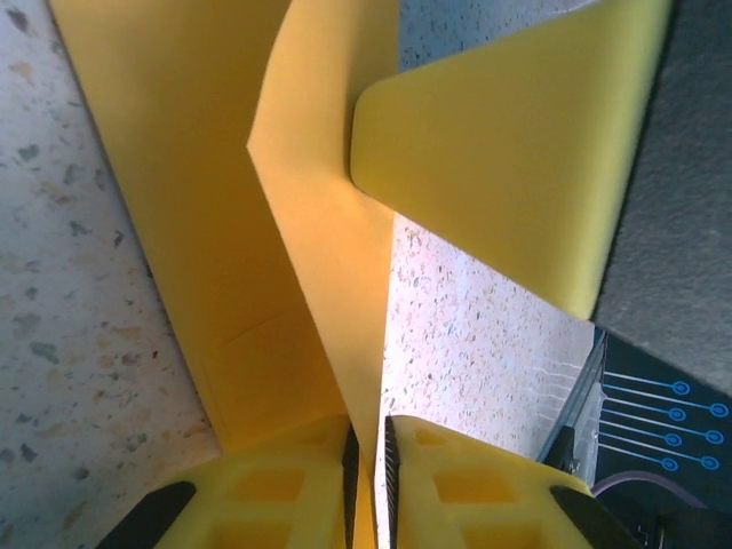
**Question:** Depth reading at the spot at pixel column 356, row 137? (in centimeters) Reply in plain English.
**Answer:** About 6.8 cm from the camera.

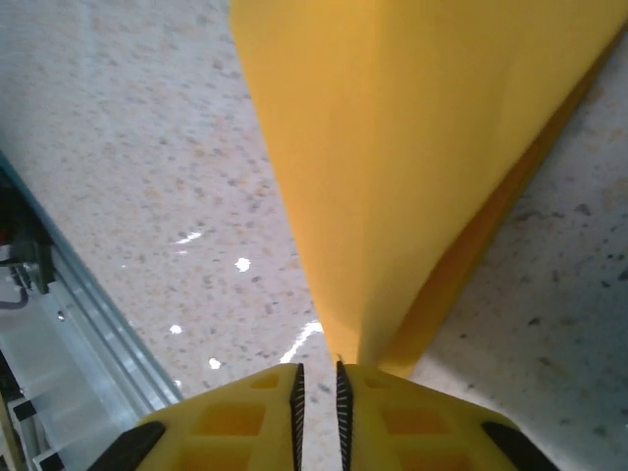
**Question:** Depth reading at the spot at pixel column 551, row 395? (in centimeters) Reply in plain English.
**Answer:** About 8.2 cm from the camera.

